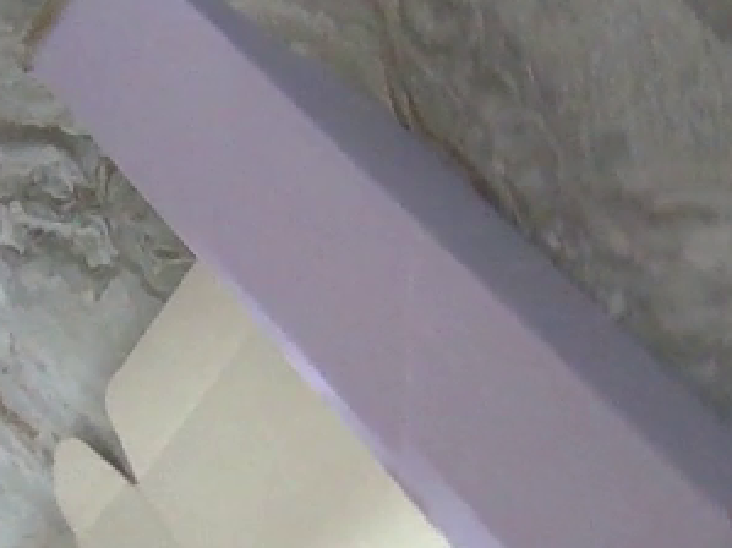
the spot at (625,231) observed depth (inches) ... 11.9
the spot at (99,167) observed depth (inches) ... 17.2
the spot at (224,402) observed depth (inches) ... 14.9
